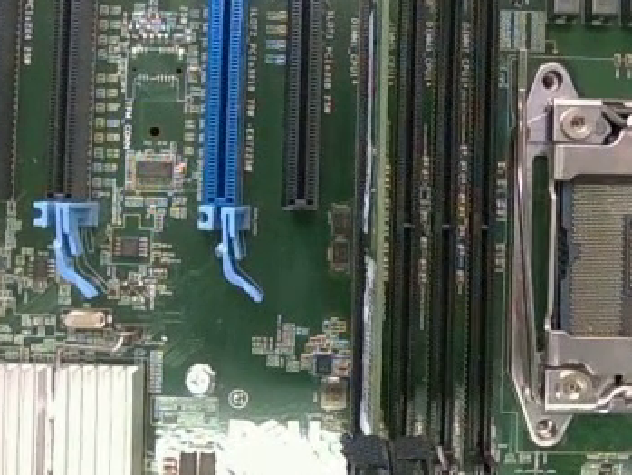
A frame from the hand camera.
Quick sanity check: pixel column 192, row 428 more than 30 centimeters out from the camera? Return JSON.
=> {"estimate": false}
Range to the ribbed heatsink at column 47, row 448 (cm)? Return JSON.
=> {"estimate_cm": 18.7}
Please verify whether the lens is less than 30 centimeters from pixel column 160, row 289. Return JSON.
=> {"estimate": true}
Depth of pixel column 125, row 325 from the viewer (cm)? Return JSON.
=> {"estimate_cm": 19.4}
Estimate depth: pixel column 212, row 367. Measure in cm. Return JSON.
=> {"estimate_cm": 19.4}
